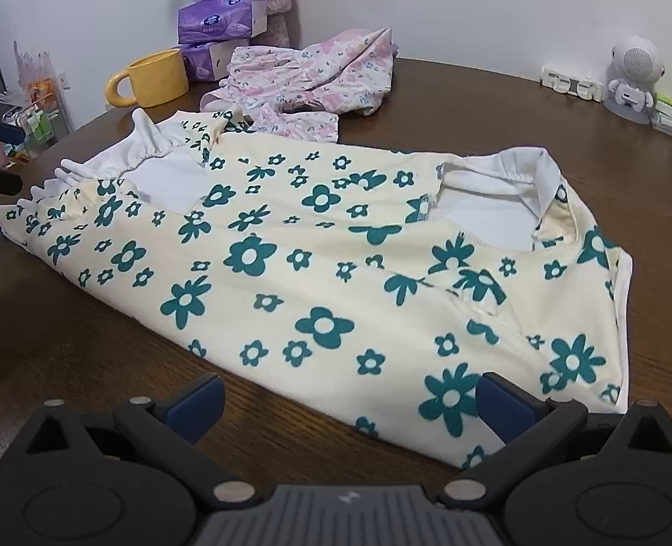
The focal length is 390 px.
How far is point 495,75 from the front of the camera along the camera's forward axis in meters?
0.556

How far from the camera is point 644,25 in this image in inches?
15.07

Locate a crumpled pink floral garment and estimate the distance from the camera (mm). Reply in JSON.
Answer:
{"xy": [309, 75], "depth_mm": 479}

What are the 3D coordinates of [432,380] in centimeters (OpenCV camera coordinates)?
(4.4, 4.9, 17.2)

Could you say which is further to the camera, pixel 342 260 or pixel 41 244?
pixel 41 244

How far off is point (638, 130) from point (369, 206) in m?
0.446

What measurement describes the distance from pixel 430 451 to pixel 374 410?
3.1 cm

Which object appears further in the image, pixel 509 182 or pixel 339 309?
pixel 509 182

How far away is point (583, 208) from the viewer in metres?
0.214

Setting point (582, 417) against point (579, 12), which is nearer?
point (582, 417)

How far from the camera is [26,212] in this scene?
302 mm

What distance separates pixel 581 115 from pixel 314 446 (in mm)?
530

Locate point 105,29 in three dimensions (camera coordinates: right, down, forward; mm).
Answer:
(-801, -838, 1003)

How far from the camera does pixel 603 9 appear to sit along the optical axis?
1.345ft

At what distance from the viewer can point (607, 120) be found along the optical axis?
426 millimetres

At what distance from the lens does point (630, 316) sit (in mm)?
197

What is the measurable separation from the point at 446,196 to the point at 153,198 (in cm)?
25.1

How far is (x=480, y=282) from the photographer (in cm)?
20.1
